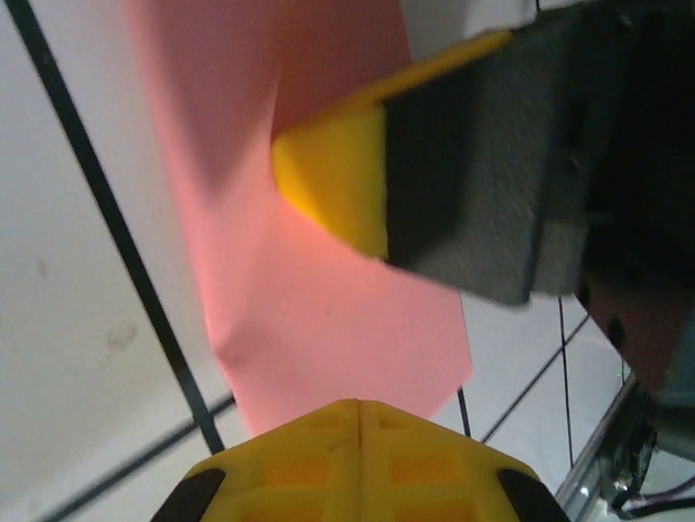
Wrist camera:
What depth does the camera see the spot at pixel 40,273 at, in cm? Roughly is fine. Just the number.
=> 8
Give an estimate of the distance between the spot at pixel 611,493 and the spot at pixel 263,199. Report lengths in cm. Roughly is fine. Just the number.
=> 37
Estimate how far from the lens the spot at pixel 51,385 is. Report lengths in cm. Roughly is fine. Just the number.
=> 9
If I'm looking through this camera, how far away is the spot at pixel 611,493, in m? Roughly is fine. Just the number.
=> 0.34
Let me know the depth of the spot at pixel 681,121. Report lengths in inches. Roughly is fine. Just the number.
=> 3
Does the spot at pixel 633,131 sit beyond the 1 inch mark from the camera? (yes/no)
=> yes
